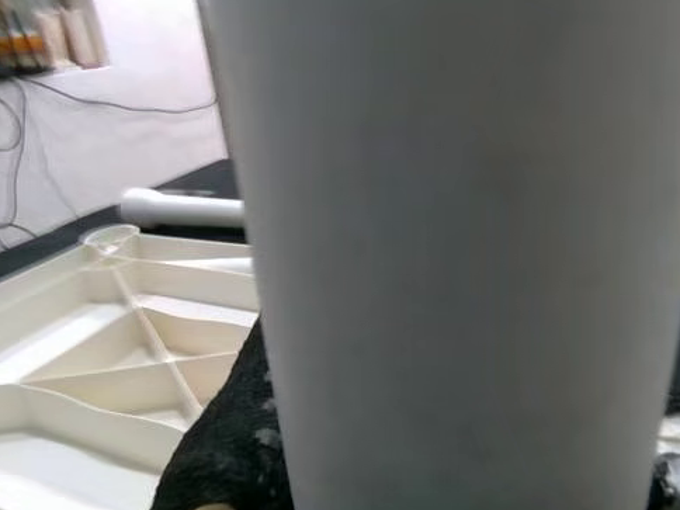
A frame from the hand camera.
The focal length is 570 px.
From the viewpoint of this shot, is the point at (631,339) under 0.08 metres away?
Yes
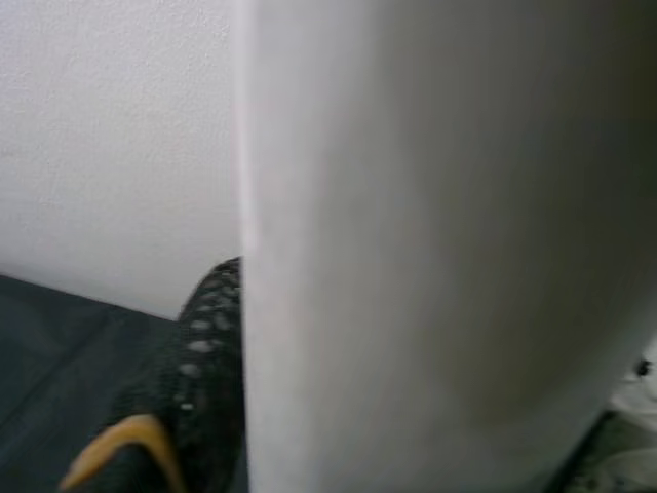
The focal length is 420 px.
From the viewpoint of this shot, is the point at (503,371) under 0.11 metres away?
Yes
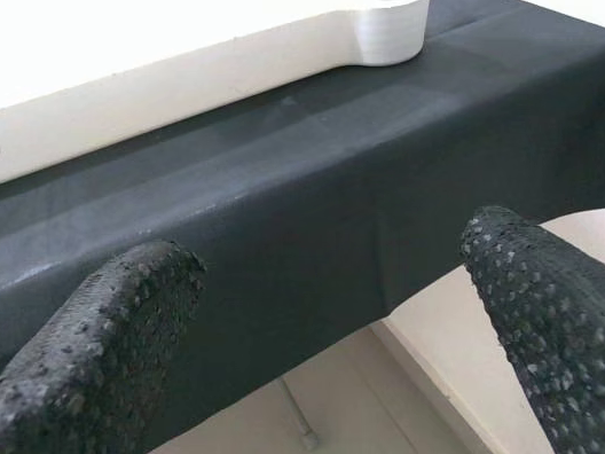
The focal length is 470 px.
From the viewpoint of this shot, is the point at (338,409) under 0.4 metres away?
No
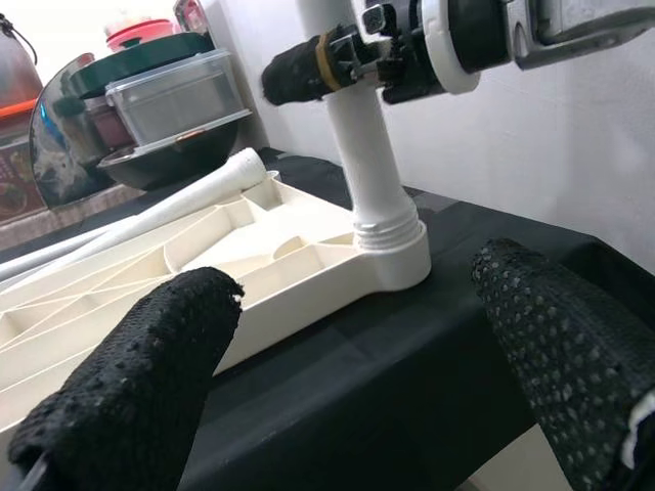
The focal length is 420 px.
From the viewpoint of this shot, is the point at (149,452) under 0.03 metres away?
No
